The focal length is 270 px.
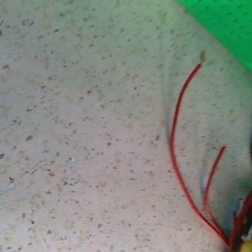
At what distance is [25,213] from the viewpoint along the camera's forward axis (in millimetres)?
162

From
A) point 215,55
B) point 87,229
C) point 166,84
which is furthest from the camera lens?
point 215,55

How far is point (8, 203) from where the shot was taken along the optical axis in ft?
0.519

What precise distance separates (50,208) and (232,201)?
0.167 meters

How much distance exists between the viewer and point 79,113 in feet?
0.587

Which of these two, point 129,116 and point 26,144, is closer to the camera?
point 26,144

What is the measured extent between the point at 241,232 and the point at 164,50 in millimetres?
167

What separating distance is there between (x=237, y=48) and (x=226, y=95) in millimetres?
41

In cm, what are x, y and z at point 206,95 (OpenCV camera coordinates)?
(6.9, -2.6, 23.3)

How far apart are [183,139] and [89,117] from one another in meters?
0.082

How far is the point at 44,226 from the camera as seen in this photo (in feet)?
0.551

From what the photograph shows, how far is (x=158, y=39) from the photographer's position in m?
0.209

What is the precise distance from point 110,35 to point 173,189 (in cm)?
12.7

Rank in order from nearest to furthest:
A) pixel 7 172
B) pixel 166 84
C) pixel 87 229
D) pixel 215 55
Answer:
1. pixel 7 172
2. pixel 87 229
3. pixel 166 84
4. pixel 215 55

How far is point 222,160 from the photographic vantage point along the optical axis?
0.242 m

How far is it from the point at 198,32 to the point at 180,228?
0.535 feet

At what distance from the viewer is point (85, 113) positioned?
0.181 meters

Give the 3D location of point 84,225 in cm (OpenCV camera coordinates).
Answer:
(-2.8, 6.7, 18.0)

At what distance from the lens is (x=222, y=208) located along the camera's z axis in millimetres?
242

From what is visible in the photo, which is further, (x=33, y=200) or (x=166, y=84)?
(x=166, y=84)

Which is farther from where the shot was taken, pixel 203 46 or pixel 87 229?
pixel 203 46

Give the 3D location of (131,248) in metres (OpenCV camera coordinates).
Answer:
(0.004, 0.091, 0.198)

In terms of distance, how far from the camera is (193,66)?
226 millimetres
